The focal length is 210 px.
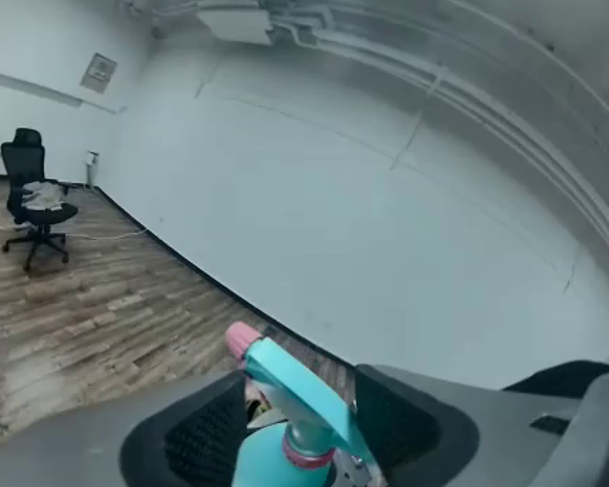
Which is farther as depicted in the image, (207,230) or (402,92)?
(207,230)

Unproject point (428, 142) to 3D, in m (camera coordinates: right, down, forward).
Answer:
(1.537, -1.285, 2.367)

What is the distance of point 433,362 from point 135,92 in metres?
7.460

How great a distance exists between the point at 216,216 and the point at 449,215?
317.7 centimetres

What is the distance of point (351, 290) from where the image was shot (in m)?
2.685

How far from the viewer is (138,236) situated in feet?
10.716

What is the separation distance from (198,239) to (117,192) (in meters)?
2.519

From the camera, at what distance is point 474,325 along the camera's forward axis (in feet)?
7.540

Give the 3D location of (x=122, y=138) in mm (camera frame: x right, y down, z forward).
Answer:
(-3852, -2315, 3557)

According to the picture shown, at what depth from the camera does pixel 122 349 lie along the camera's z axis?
138.8cm

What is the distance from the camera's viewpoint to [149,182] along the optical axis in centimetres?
338.4

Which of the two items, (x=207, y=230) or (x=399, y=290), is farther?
(x=207, y=230)

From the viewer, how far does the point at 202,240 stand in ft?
10.413

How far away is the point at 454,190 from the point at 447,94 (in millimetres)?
1127

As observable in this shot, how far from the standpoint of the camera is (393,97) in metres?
2.420

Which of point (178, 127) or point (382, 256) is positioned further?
point (178, 127)

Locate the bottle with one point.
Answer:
[264, 480]

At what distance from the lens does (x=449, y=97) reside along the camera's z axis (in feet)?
5.978
